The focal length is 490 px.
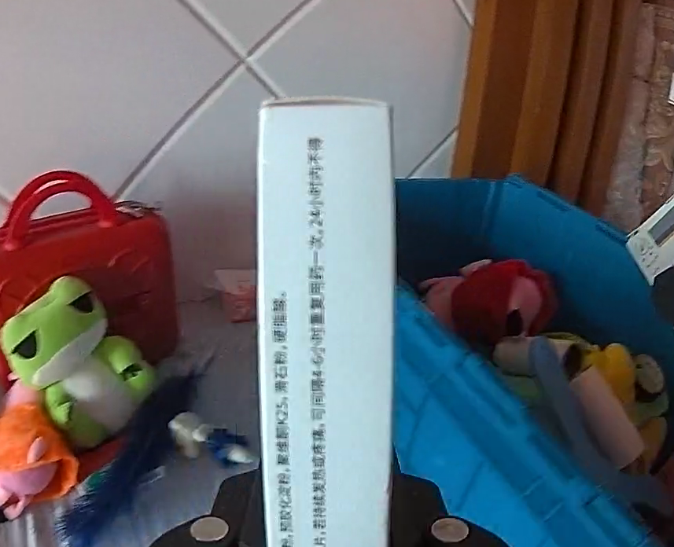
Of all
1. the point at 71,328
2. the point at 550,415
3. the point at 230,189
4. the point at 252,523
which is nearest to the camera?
the point at 252,523

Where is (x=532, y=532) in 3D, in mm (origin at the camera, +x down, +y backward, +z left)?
(126, -201, -99)

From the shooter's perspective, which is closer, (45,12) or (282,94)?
(45,12)

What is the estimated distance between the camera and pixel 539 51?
82.4 cm

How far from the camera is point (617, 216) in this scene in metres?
1.145

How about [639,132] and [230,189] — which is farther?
[639,132]

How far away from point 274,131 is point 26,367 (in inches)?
20.71

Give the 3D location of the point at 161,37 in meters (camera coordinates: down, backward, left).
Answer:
(-0.364, -0.639, 0.261)

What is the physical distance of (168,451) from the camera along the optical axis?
528 mm

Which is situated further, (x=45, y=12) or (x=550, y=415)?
(x=45, y=12)

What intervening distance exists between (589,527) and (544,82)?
88.1 cm

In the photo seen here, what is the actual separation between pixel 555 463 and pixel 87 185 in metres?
0.587

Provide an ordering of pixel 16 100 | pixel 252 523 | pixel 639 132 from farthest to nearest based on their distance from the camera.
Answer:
pixel 639 132, pixel 16 100, pixel 252 523

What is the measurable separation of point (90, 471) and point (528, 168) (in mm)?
935

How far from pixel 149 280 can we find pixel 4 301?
0.198 metres

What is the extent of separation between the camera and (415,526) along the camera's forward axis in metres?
0.079

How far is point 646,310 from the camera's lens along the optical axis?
502 millimetres

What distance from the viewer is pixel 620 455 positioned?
1.177 ft

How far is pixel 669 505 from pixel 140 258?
686 millimetres

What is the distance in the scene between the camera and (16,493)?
1.327 feet

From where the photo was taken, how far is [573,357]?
0.457 m

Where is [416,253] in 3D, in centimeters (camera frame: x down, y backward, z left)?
(-2.9, -68.9, -11.4)

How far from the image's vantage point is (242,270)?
842 millimetres
